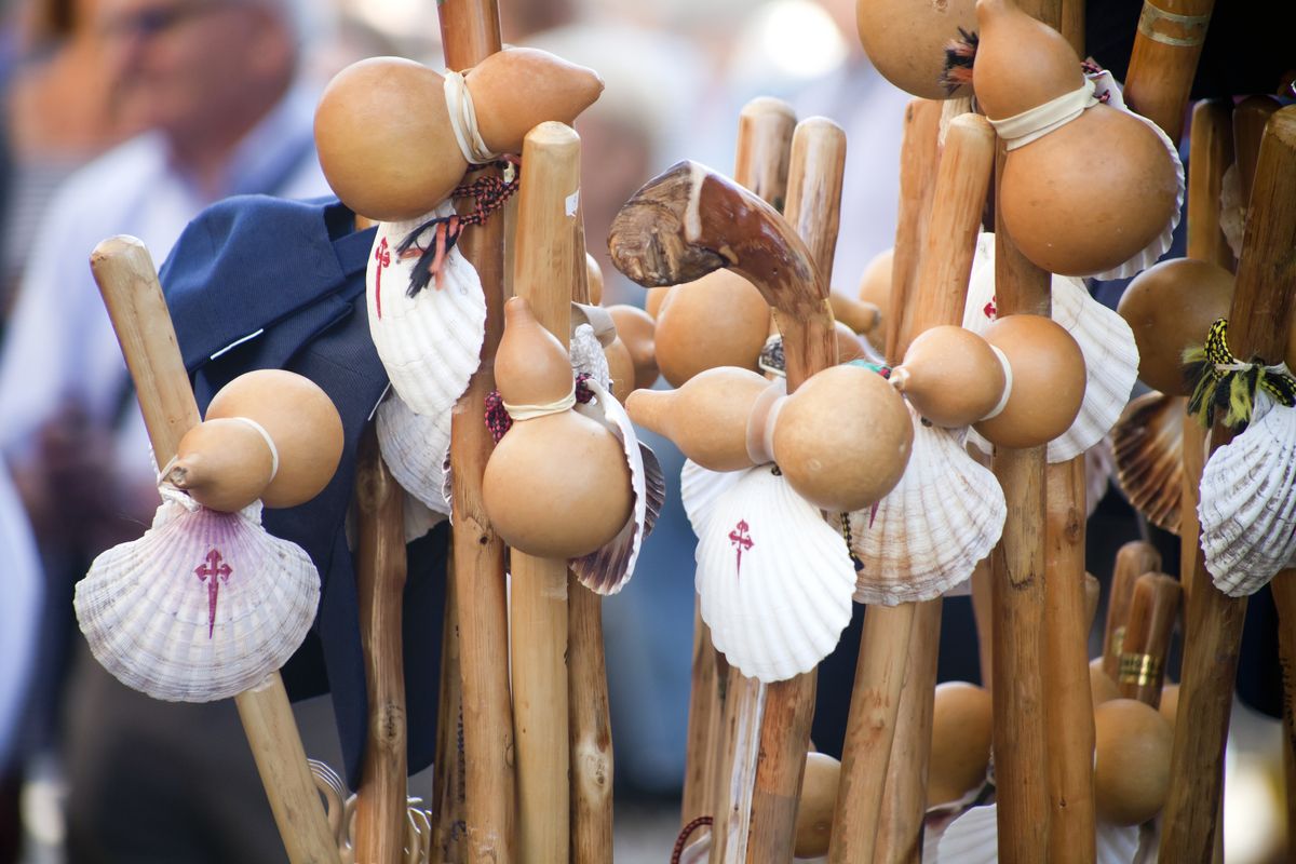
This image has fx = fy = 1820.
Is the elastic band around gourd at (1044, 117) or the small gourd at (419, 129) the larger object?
the small gourd
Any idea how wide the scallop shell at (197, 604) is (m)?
about 0.109 m
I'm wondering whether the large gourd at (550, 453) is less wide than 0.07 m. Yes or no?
yes
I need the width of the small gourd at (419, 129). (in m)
about 0.059 m
